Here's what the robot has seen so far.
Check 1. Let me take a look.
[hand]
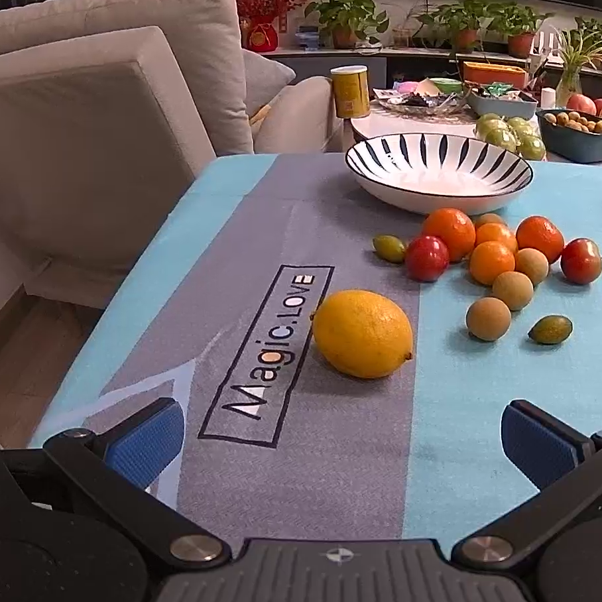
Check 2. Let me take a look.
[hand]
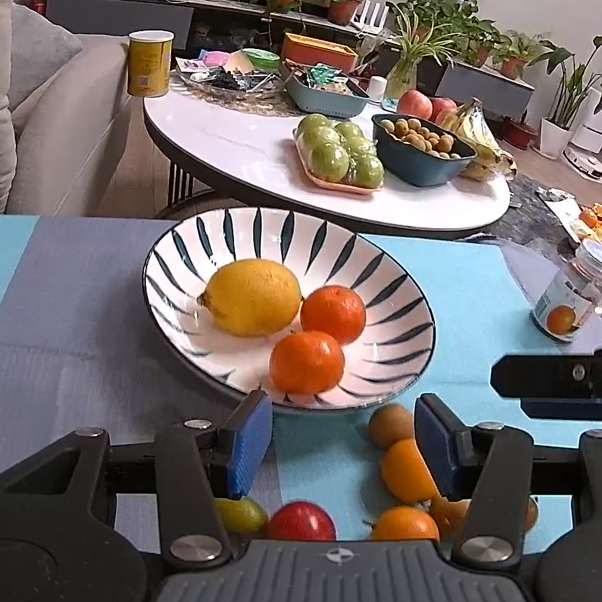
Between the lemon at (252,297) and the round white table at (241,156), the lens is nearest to the lemon.
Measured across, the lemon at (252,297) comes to 0.056 m.
